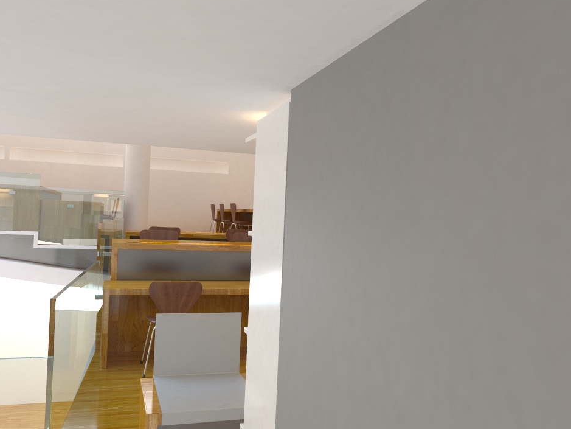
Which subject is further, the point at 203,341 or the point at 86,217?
the point at 86,217

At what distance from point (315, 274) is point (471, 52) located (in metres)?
0.64

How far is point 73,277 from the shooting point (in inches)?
290

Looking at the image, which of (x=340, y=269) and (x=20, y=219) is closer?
(x=340, y=269)

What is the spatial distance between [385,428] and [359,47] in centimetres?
69

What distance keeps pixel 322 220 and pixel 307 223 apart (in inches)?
3.8

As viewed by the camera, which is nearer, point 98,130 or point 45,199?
point 98,130

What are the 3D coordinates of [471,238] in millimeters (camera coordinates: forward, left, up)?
(695, -240, -31)

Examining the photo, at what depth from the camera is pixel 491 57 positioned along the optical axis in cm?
67

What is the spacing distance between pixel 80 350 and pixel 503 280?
11.4 ft

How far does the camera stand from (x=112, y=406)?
3309mm

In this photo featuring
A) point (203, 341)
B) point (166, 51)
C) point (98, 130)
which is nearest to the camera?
point (166, 51)

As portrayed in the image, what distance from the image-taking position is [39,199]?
284 inches

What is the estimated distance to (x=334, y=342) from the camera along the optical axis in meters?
1.10

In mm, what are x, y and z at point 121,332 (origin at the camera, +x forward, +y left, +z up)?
(4573, 1390, -999)

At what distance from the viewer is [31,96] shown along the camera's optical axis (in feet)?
5.54

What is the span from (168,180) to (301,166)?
10.4m

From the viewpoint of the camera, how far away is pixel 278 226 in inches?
59.7

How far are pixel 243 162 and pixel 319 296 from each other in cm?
1083

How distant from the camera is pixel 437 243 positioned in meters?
0.77

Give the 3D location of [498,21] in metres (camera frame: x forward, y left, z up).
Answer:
(0.66, -0.26, 0.24)

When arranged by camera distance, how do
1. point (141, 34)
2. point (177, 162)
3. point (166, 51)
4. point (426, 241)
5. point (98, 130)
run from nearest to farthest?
1. point (426, 241)
2. point (141, 34)
3. point (166, 51)
4. point (98, 130)
5. point (177, 162)

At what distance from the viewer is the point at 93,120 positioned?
2111 mm
